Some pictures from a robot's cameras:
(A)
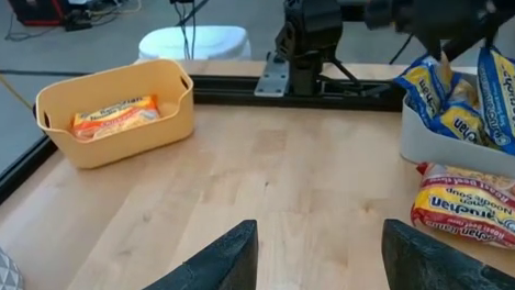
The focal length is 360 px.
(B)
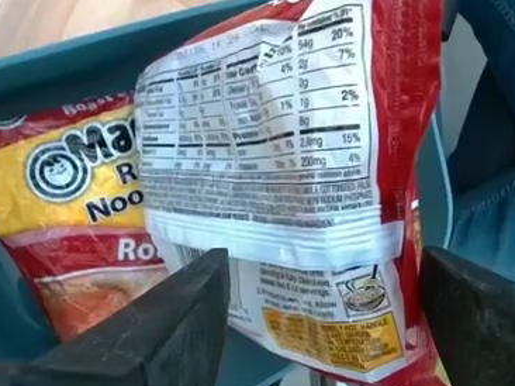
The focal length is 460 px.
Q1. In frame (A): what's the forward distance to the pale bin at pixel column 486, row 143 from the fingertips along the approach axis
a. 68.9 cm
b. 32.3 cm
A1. b.

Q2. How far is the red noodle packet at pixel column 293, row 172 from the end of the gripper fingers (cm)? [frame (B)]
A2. 2.5 cm

